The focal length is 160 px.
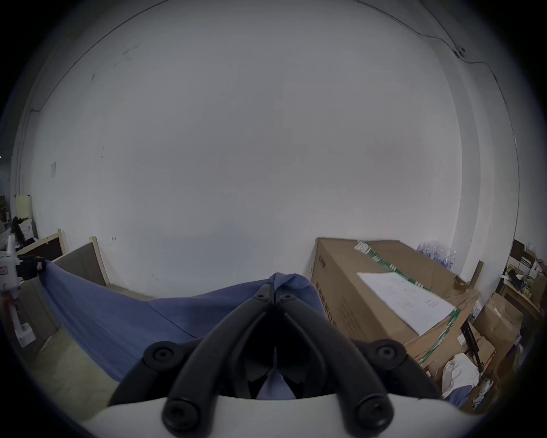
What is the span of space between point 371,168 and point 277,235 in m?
0.578

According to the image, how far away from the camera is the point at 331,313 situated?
505 millimetres

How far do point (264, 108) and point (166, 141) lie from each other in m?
0.497

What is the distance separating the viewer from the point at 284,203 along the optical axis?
72.0cm

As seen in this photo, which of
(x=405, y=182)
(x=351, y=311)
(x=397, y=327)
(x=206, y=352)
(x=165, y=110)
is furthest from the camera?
(x=405, y=182)

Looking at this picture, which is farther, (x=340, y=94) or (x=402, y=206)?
(x=402, y=206)

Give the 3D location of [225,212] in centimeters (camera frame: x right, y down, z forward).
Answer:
(-21.7, -3.1, 71.9)

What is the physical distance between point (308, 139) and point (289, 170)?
16.8 centimetres

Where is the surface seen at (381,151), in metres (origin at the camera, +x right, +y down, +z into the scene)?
(0.558, -0.348, 0.669)

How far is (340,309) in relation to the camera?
0.445 m

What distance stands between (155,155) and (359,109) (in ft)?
3.440

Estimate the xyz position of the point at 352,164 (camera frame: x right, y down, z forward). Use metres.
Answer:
(0.378, -0.258, 0.685)

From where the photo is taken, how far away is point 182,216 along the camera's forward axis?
714 mm

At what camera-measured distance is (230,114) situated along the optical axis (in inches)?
24.27

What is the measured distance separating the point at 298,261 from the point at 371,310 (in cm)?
51.2

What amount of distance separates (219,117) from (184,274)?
2.710ft

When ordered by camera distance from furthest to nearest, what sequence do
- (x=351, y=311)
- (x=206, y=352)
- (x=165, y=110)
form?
(x=165, y=110) > (x=351, y=311) > (x=206, y=352)

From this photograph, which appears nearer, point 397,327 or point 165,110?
point 397,327

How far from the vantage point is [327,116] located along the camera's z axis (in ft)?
2.064

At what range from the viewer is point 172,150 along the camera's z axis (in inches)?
25.14

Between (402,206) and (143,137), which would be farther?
(402,206)

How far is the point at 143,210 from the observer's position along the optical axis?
2.283ft

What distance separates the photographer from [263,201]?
0.714 meters
